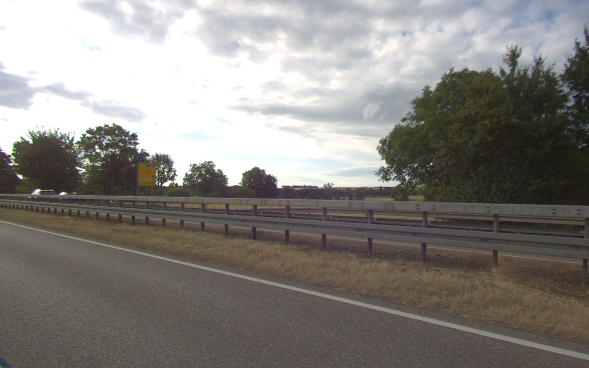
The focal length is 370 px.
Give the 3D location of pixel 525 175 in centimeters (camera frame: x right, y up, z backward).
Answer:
(1086, 40, -1748)

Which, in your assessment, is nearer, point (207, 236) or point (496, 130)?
point (207, 236)

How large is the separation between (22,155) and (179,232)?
60678 mm

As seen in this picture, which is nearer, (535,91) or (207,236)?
(207,236)

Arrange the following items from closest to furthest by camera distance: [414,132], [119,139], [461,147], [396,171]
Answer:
[461,147]
[414,132]
[396,171]
[119,139]

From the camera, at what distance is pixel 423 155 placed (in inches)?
906

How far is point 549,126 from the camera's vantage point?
1545 cm

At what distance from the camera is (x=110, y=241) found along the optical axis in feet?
33.7

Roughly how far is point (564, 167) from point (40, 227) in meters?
22.1

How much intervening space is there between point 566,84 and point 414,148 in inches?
343

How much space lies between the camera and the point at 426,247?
9.13 metres

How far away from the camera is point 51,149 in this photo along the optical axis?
59.0 m

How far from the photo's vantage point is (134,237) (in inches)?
421

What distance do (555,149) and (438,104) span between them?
8548 mm

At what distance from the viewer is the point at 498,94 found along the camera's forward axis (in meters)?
16.8

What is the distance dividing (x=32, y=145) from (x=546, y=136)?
221 feet

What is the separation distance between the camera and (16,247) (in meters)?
9.57

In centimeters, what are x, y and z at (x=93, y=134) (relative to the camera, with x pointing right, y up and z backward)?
(-2630, 633, -4815)

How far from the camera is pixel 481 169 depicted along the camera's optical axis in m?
18.2

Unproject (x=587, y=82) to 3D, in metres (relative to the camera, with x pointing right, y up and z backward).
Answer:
(12.01, 4.03, -15.22)

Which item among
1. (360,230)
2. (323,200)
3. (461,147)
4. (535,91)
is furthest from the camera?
(461,147)

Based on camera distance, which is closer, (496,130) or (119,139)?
(496,130)

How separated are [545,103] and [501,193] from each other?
14.7ft
